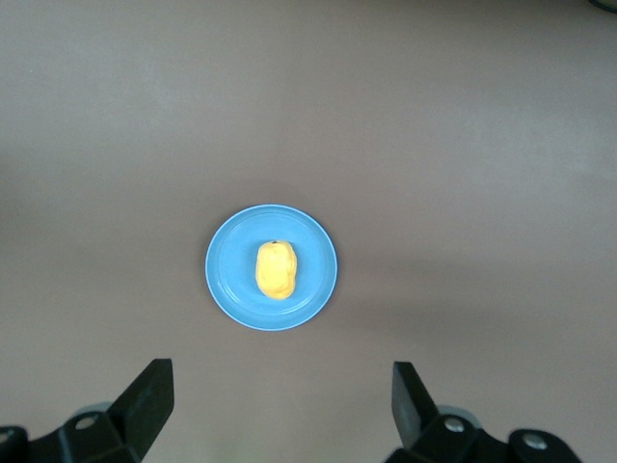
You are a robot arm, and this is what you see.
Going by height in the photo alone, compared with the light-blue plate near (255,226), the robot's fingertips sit lower.
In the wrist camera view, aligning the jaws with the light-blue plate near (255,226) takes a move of 6.9 cm left and 2.3 cm up.
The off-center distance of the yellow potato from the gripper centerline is 3.4 cm left.
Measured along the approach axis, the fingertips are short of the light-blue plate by 41.1 cm.
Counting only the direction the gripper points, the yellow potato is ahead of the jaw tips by 37.2 cm.
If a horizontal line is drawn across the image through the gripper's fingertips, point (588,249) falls above it.
